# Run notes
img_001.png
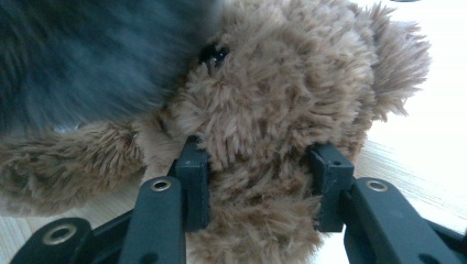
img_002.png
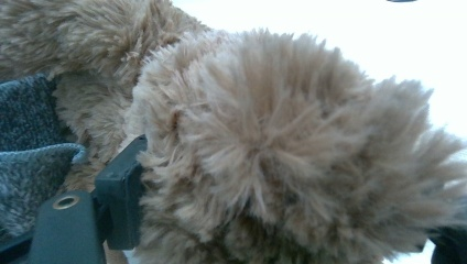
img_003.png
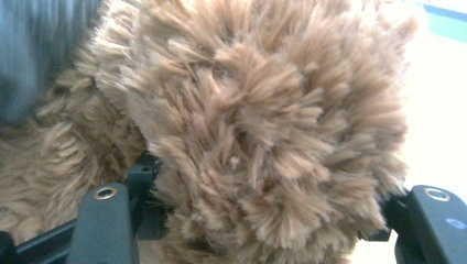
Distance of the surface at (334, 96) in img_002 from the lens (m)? About 0.069 m.
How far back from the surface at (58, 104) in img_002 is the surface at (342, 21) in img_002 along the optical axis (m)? About 0.125 m.
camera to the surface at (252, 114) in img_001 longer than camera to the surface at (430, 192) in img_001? No.
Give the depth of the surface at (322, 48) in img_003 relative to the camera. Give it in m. About 0.066 m.
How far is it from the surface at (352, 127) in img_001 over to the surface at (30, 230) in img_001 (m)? About 0.214 m.
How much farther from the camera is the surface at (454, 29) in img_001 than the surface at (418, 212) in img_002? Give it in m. 0.165 m.
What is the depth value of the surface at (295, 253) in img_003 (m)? About 0.068 m.
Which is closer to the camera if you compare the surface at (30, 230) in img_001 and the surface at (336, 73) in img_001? The surface at (336, 73) in img_001.
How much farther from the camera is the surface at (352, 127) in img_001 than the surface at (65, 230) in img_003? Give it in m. 0.026 m.
